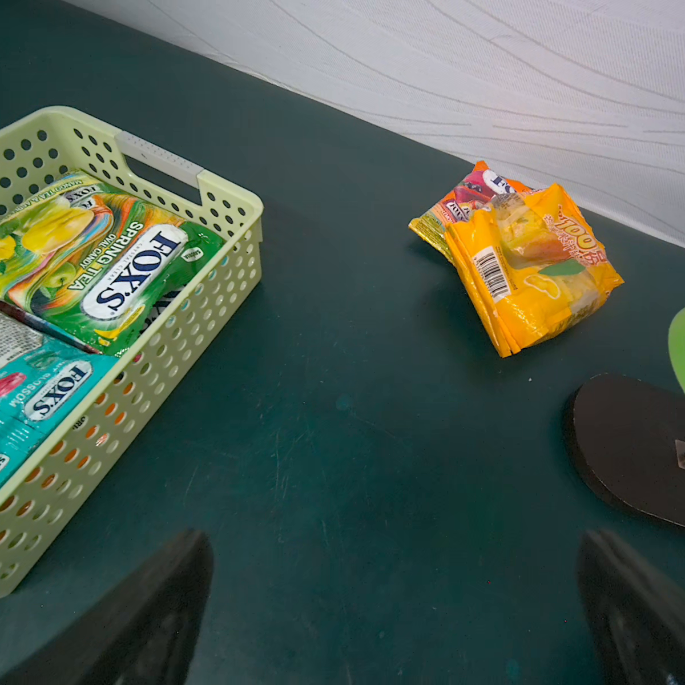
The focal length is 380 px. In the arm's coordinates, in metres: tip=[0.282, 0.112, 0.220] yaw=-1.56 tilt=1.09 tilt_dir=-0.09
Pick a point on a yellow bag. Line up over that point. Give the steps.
Yellow bag: pixel (537, 274)
Where the gripper would land: (332, 600)
Offset right in the picture: about 0.170 m
Offset up in the picture: about 0.246 m
Picture right, in the arm's axes = (cos(yaw), sin(yaw)) = (cos(-1.56), sin(-1.56)) = (0.011, -1.000)
Picture up, in the arm's axes = (-sin(yaw), cos(yaw)) = (1.000, 0.011)
Move = offset right * picture right + offset up * picture up = 0.170 * (0.011, -1.000) + 0.246 * (1.000, 0.011) = (0.248, -0.167) m
New position = tip + move = (0.282, 0.112) + (0.248, -0.167) = (0.530, -0.055) m
Distance to move = sqrt(0.248^2 + (-0.167)^2) = 0.299 m
Lined up already (within 0.02 m)? 0.299 >= 0.02, so no
